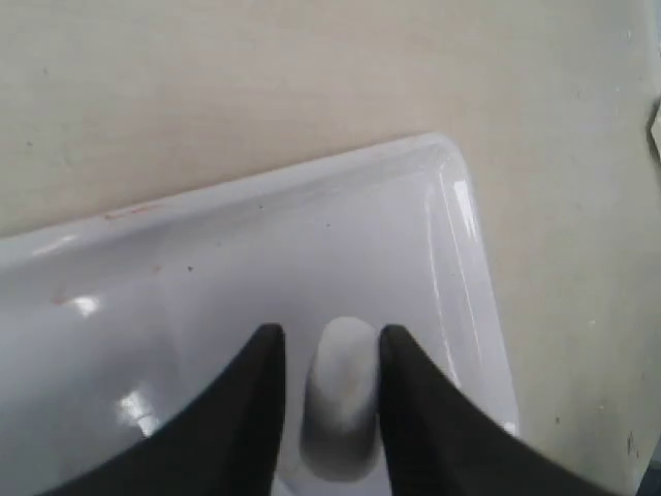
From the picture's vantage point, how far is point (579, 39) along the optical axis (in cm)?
44.3

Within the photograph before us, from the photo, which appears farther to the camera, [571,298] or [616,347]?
[616,347]

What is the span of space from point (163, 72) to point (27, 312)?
0.254 ft

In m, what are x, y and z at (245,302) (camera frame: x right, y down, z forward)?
(-0.028, 0.026, 0.167)

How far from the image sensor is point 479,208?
0.958 feet

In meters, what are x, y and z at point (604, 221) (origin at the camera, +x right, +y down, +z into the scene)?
(0.247, -0.002, 0.461)

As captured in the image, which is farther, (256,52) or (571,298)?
(571,298)

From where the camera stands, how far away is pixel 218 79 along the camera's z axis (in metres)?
0.17

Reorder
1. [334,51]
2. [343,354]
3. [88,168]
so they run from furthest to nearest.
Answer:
[334,51], [88,168], [343,354]

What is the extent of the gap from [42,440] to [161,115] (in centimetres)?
9.2

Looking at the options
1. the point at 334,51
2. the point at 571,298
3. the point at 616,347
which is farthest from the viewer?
the point at 616,347

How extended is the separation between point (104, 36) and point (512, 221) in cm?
26.0

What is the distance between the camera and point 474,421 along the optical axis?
0.256 feet

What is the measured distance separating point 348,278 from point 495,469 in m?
0.14

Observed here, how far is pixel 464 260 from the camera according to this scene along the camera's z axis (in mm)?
270

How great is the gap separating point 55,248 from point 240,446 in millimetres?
83

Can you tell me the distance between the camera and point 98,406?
132 mm

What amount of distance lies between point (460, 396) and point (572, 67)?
414 millimetres

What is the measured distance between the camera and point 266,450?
0.10m

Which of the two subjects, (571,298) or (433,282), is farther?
(571,298)

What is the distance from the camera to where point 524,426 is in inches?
12.48

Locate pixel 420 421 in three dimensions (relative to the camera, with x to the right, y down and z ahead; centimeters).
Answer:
(1.4, 3.0, 7.8)

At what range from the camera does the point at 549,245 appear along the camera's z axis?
1.200 feet
